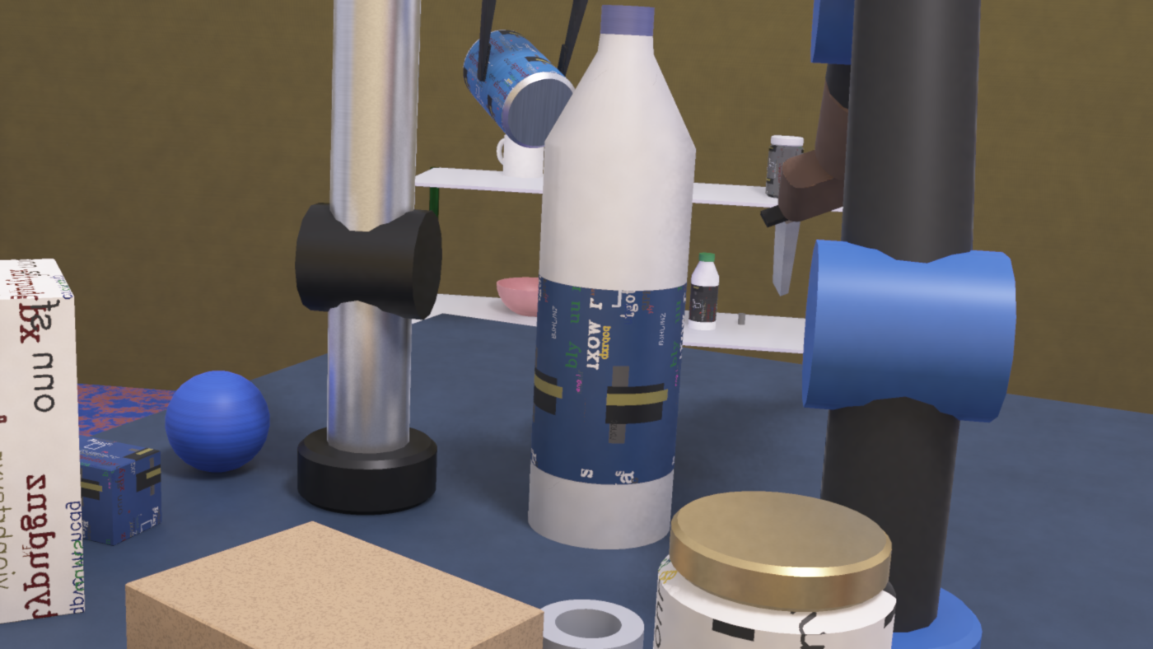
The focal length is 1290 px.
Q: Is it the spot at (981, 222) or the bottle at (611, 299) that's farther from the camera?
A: the spot at (981, 222)
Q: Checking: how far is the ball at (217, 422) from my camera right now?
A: 820 mm
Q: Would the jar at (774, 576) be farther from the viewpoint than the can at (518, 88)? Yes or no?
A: no
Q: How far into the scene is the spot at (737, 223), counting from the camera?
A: 3496 mm
